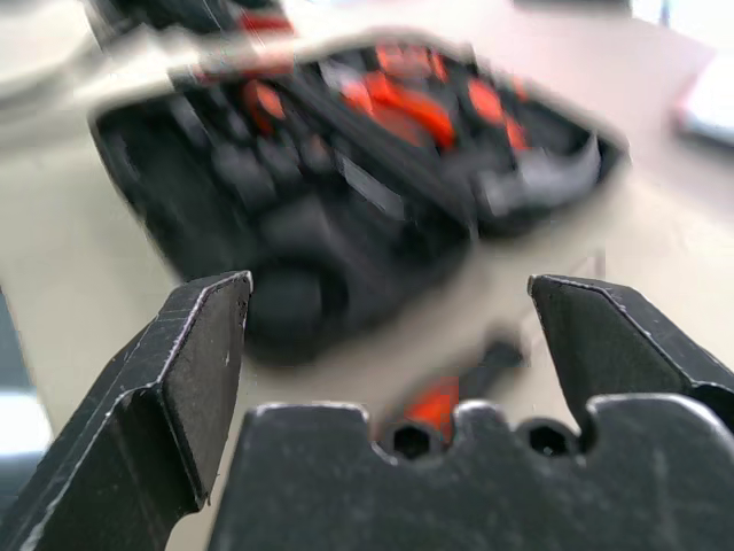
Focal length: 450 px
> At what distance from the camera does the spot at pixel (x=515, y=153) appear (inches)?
11.8 in
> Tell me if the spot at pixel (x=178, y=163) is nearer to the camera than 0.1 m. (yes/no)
no
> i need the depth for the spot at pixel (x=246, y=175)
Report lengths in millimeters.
259 mm
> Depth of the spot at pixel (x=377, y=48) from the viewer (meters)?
0.386 m
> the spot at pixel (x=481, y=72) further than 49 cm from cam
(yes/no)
no
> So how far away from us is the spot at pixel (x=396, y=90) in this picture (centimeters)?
34.0 cm
